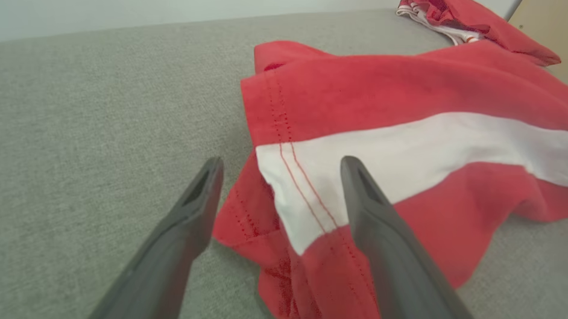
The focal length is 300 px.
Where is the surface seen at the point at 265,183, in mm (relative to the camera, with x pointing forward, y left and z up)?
(132, 8, -11)

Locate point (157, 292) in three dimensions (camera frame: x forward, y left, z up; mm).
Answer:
(62, 27, -29)

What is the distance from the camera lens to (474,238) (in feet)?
0.48

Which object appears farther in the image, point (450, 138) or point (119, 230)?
point (450, 138)

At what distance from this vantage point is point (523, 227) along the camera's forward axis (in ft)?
0.66

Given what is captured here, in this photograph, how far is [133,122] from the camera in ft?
0.58

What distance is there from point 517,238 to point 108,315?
9.23 inches

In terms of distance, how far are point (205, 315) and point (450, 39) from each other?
46.8 centimetres

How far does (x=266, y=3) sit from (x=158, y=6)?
0.19m

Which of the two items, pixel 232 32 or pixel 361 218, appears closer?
pixel 361 218

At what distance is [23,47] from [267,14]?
0.41m

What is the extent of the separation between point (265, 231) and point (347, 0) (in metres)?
0.64

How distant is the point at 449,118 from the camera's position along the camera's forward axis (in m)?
0.15

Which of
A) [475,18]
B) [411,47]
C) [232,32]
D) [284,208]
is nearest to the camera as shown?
[284,208]

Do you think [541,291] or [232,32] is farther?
[232,32]

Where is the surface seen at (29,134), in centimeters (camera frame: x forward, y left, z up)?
(15.5, 14.1, 1.4)

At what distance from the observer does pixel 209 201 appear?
90 mm

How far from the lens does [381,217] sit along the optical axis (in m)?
0.08

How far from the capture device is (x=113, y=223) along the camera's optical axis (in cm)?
13.2

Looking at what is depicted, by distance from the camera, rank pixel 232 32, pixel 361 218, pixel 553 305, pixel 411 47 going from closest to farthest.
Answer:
1. pixel 361 218
2. pixel 553 305
3. pixel 232 32
4. pixel 411 47

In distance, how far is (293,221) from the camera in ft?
0.38

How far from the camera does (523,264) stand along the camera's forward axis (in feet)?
0.59

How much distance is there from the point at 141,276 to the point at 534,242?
24.1 centimetres
